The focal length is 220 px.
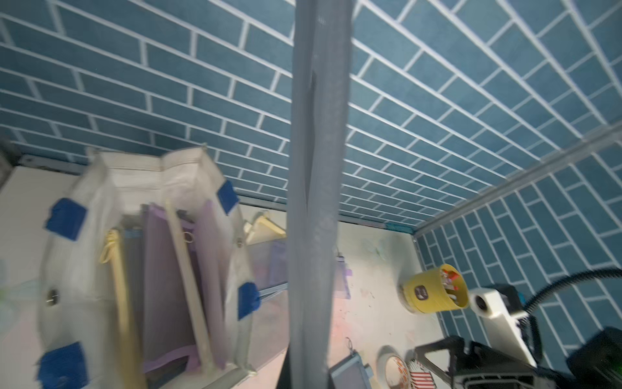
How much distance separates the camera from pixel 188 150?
335 mm

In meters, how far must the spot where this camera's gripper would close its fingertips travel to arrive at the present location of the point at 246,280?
0.223

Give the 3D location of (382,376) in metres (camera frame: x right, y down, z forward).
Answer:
(0.198, 0.417, 0.558)

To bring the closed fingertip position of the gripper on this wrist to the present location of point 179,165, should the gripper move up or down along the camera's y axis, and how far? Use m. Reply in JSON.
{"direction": "up", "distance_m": 0.106}

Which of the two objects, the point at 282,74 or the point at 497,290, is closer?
the point at 497,290

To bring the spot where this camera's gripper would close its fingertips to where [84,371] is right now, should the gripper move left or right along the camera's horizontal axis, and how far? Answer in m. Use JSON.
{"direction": "left", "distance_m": 0.219}

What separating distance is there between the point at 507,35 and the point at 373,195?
43.1 cm

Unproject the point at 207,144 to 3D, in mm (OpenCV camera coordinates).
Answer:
(-213, -120, 470)

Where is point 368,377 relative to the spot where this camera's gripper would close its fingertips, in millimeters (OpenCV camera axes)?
(154, 354, 443)

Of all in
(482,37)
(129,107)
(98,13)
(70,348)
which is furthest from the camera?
(129,107)

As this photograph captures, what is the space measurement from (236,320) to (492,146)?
2.253 feet

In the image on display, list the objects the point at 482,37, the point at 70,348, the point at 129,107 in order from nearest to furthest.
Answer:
the point at 70,348 < the point at 482,37 < the point at 129,107

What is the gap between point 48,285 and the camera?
8.47 inches

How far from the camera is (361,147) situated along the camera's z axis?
51.4 centimetres

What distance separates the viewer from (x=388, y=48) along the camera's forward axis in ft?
1.114

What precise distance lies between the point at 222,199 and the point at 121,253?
0.528 ft

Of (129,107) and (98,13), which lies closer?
(98,13)

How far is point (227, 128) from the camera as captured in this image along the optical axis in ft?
1.447

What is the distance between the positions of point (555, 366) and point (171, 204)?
37.83 inches

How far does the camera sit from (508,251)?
66.2 centimetres

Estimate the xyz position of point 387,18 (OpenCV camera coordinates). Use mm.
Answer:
(117, -246, 309)

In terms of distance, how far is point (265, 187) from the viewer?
23.97 inches

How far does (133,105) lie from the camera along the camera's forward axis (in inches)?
15.10

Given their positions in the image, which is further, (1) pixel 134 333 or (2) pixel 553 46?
(2) pixel 553 46

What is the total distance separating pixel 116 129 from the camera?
0.420 meters

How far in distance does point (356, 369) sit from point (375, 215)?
451 mm

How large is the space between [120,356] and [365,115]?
1.720 feet
